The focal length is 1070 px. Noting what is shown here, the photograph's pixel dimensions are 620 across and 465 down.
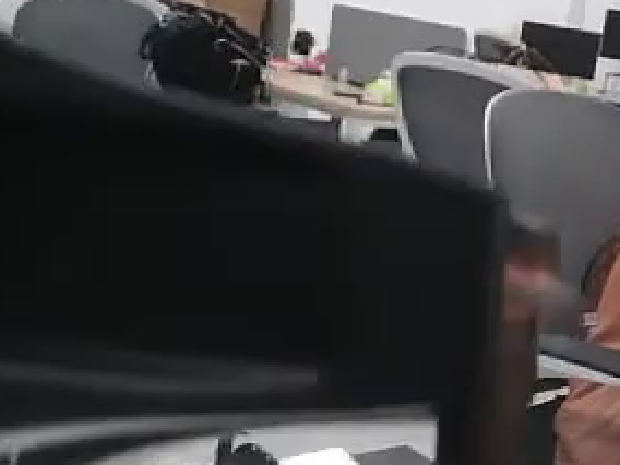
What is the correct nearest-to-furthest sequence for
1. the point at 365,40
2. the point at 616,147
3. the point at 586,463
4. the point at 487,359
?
the point at 487,359 < the point at 586,463 < the point at 616,147 < the point at 365,40

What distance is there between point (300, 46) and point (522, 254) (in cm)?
493.4

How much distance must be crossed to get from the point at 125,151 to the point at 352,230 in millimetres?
24

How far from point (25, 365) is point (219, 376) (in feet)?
0.06

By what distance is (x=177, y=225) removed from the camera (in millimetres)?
111

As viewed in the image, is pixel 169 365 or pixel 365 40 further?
pixel 365 40

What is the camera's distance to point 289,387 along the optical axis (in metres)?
0.11

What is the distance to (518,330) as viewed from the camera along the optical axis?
107 mm

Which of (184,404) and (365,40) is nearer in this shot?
(184,404)

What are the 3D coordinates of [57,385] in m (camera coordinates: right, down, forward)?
(-0.025, 0.015, 0.112)

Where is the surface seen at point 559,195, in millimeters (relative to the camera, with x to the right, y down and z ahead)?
(423, -64, 1786)

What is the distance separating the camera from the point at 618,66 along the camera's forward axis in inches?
219.65

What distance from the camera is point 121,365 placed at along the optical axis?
0.11m

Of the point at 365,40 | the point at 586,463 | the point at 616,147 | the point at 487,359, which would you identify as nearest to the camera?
the point at 487,359

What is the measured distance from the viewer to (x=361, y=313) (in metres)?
0.11

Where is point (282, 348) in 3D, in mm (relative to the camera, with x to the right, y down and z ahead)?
(-3, 12, 111)

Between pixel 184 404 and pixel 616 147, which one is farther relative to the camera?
pixel 616 147

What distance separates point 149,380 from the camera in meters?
0.11

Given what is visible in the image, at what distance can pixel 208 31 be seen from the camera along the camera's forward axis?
217.6 centimetres

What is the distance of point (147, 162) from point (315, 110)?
12.140ft

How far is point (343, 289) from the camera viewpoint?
0.11 metres

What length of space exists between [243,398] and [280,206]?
2.0 centimetres

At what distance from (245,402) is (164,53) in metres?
2.13
